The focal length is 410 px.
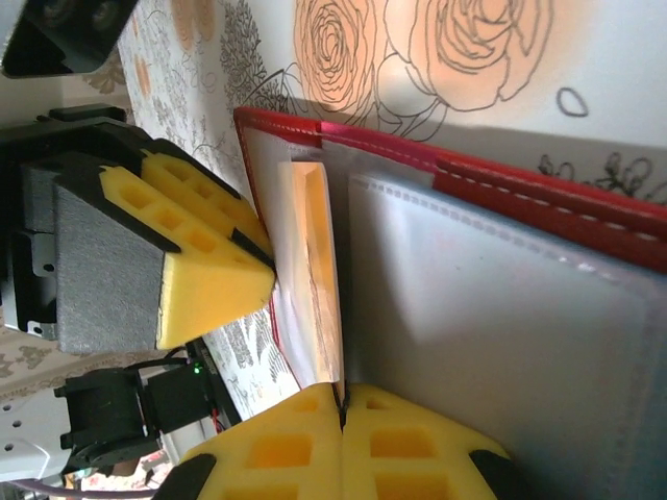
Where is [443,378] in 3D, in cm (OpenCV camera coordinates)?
(2.0, 2.5, 7.7)

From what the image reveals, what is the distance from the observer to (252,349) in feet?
0.827

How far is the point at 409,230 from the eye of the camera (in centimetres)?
7.5

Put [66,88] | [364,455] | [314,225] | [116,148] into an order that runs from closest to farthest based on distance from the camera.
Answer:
[364,455]
[314,225]
[116,148]
[66,88]

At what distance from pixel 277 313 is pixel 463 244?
112 mm

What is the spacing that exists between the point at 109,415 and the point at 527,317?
425 mm

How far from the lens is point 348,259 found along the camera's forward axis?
101 mm

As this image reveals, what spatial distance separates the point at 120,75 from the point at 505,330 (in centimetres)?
64.5

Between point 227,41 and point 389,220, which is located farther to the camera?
point 227,41

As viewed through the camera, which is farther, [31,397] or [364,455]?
[31,397]

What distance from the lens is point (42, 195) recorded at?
111 millimetres

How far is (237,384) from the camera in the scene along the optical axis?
34.2 cm

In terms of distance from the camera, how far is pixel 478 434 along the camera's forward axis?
67mm

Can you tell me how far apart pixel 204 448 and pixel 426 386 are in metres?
0.044

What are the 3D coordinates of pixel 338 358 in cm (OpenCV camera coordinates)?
(0.0, 2.4, 9.1)

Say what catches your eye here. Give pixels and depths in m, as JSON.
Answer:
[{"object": "yellow card", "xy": [313, 240], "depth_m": 0.096}]

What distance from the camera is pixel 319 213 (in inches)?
3.62

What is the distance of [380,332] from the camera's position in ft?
0.309
